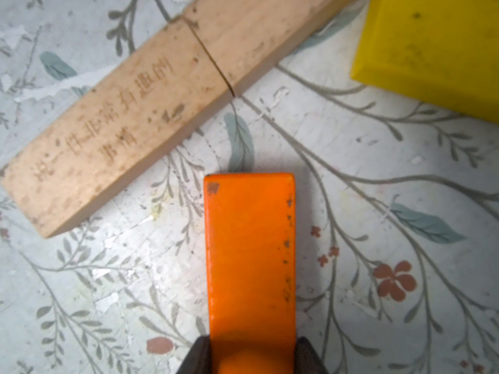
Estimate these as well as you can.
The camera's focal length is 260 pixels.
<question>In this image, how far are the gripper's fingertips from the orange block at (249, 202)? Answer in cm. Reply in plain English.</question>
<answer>Looks like 5.3 cm.</answer>
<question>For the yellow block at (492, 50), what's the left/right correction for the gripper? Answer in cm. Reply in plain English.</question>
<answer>Best guess: 6.7 cm to the right.</answer>
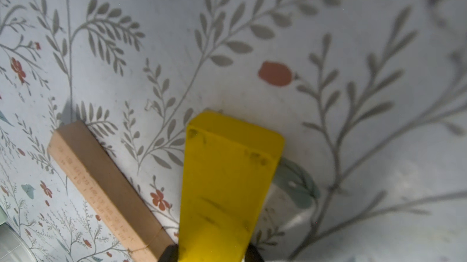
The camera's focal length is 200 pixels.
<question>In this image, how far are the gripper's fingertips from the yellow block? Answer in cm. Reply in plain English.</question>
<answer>Looks like 3.4 cm.</answer>
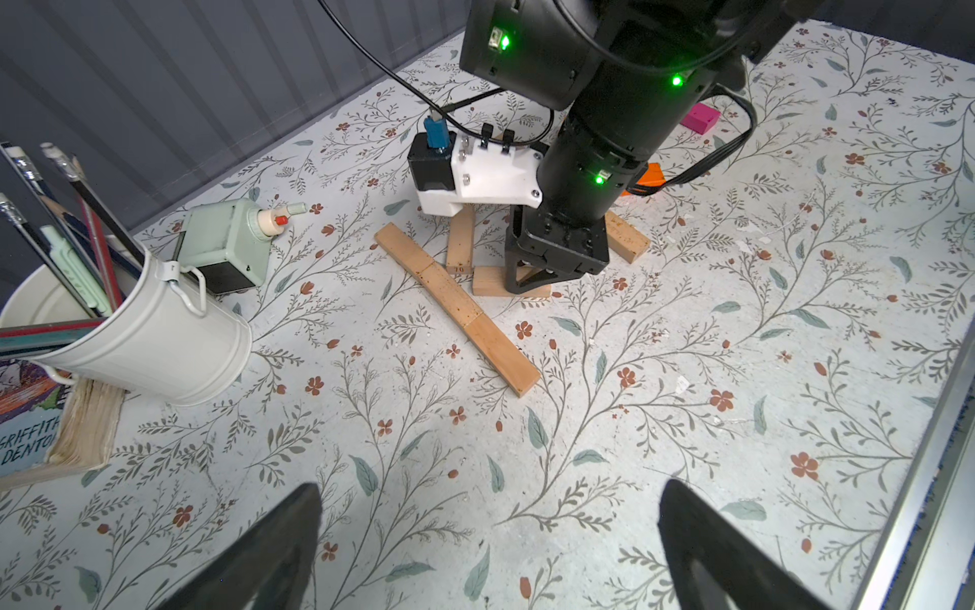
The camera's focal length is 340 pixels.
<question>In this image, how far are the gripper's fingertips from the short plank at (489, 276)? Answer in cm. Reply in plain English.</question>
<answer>Looks like 25.2 cm.</answer>
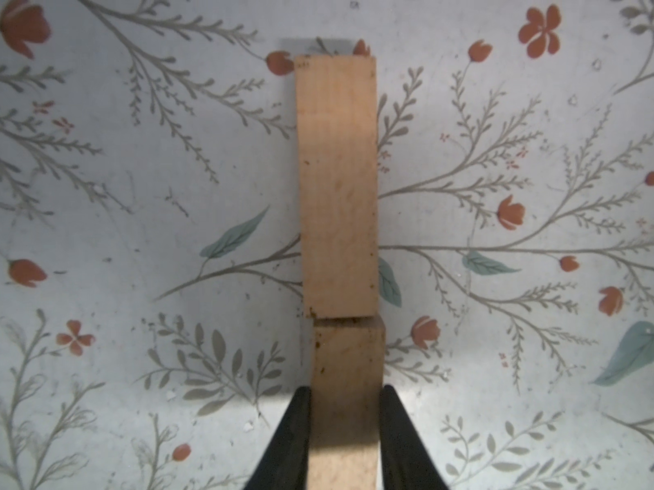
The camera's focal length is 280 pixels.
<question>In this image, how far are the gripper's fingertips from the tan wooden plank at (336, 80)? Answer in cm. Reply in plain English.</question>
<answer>Looks like 9.6 cm.</answer>
